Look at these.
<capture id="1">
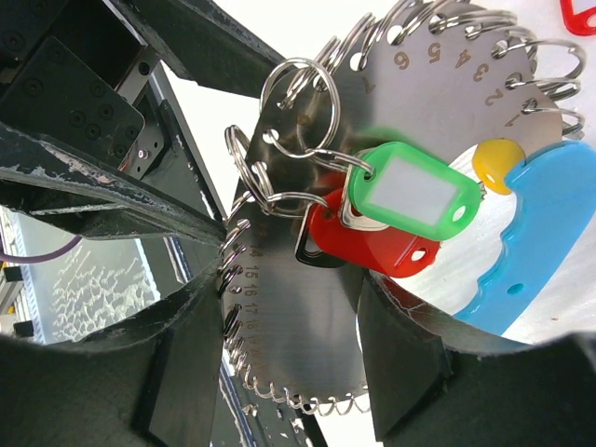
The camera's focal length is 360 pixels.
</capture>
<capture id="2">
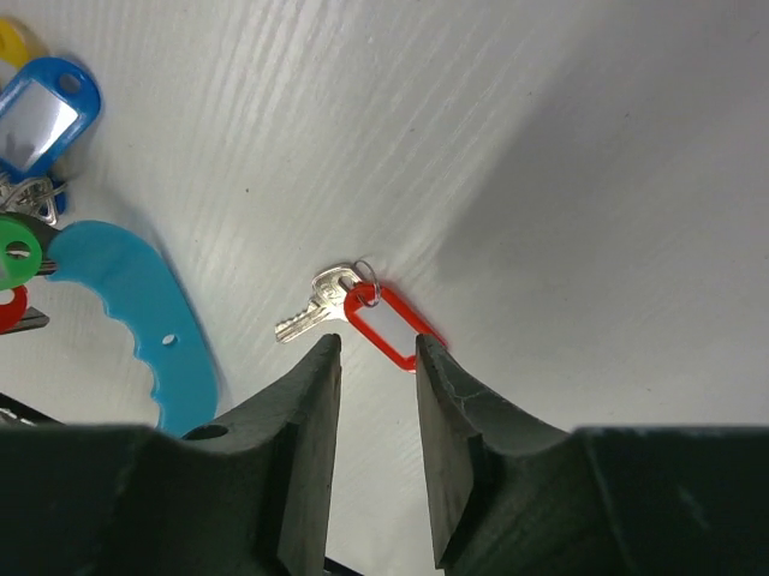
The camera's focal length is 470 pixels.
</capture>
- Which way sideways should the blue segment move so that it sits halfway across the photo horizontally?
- right
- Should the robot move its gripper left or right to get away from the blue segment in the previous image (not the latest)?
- left
